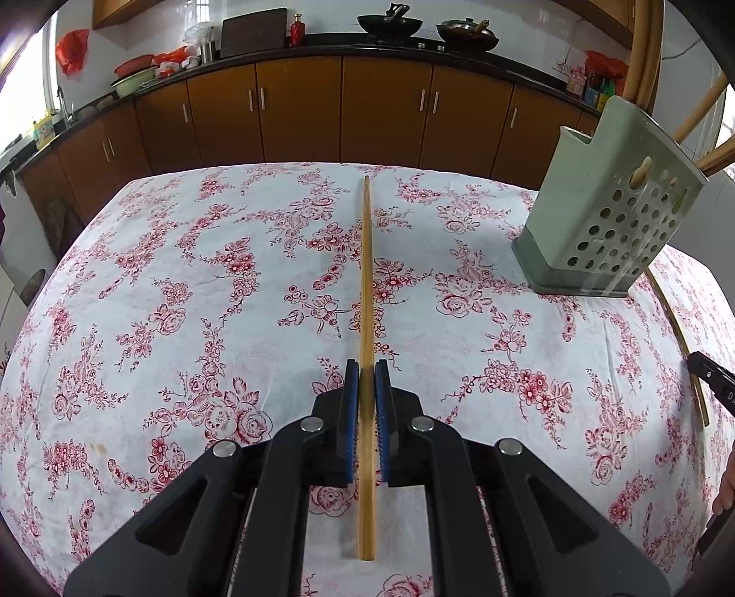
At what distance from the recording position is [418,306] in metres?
0.16

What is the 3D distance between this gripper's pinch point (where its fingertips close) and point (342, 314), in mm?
35

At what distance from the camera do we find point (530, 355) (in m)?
0.14

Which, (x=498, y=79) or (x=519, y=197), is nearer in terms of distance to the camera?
(x=519, y=197)

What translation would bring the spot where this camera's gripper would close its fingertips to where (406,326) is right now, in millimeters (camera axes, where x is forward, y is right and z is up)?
(17, 21, 20)

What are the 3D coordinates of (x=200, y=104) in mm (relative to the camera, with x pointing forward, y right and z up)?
(929, -781, 912)

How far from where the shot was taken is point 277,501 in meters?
0.05

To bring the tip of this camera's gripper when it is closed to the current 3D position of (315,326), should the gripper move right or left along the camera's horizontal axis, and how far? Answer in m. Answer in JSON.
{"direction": "left", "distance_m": 0.026}

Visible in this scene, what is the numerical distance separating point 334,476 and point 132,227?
0.899ft

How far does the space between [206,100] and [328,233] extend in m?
1.35

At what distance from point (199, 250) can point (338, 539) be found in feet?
0.64

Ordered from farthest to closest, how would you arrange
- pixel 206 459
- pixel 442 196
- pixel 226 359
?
pixel 442 196
pixel 226 359
pixel 206 459

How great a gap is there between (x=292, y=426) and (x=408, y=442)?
0.108 ft

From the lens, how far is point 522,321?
0.505 feet

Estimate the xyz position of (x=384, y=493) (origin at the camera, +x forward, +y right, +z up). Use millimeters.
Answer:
(95, 7, -79)

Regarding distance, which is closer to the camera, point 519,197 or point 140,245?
point 140,245

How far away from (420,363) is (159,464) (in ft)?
0.45

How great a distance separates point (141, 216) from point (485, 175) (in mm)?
1424

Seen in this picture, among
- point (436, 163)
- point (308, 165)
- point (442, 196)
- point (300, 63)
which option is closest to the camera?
point (442, 196)

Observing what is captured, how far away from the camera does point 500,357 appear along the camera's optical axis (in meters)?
0.14

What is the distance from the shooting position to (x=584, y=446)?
0.335 ft

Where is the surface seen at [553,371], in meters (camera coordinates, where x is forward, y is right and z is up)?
(0.132, 0.106, -0.041)

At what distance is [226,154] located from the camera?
1.16 meters

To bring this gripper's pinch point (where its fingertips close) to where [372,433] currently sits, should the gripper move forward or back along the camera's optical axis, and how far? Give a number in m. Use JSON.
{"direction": "back", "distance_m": 0.021}

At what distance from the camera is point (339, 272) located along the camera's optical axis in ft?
0.55

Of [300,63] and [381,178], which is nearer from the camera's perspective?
[381,178]

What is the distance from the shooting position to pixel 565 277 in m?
0.16
